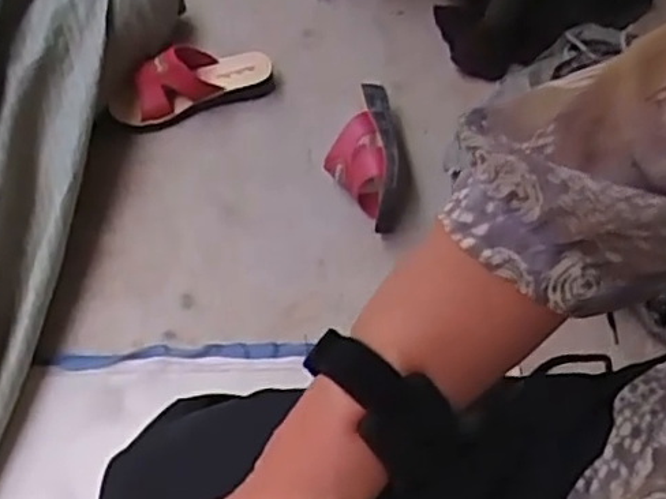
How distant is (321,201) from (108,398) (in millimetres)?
377

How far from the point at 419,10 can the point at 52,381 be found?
817 mm

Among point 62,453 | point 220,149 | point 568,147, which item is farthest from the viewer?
point 220,149

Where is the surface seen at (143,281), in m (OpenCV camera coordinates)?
(-0.236, 0.040, 1.025)

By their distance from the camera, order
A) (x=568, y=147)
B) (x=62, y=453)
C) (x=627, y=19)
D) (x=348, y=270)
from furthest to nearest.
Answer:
(x=627, y=19) → (x=348, y=270) → (x=62, y=453) → (x=568, y=147)

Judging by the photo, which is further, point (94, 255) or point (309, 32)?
point (309, 32)

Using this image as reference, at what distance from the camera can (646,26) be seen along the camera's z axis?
1247 mm

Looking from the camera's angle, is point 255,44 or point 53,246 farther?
point 255,44

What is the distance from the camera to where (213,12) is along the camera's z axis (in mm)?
1292

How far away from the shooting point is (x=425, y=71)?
122.2cm

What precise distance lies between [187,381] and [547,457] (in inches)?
23.39

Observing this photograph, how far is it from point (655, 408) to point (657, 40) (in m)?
0.18

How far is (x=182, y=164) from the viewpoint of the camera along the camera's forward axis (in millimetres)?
1123

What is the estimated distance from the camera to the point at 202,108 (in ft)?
3.83

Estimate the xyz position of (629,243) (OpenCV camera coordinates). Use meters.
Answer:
(0.114, -0.002, 0.313)

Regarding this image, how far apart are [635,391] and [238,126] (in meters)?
0.84

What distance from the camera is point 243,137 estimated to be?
1.16 metres

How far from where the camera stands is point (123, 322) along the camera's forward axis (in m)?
0.99

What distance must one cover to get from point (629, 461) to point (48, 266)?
2.377ft

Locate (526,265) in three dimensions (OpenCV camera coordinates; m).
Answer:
(0.077, 0.006, 0.324)

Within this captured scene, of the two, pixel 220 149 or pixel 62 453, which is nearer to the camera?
pixel 62 453

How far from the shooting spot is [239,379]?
37.11 inches

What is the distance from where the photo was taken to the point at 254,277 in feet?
3.35
